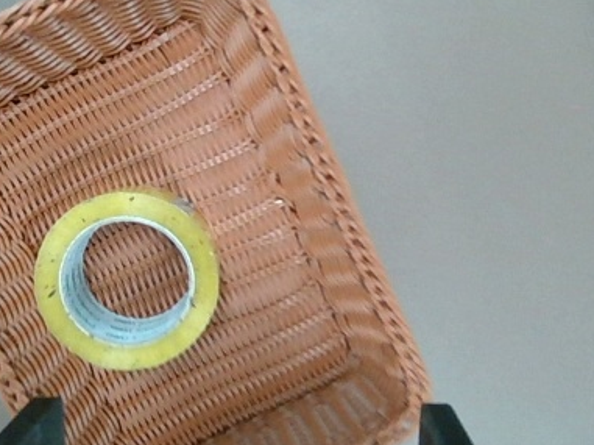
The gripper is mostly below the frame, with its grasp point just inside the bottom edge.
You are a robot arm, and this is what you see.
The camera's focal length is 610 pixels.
Does the basket at [292, 89] lie left or right of the jaws? Answer: Hmm, right.
How much should the hand move in the plane perpendicular to the gripper's axis to point right at the tape at [56, 277] (cm)? Answer: Adjust 12.8 centimetres to the left and 0.1 centimetres up.
How far forward must the end effector still travel before its fingertips draw even with the tape at [56, 277] (cm)? Answer: 20.7 centimetres in the pointing direction.
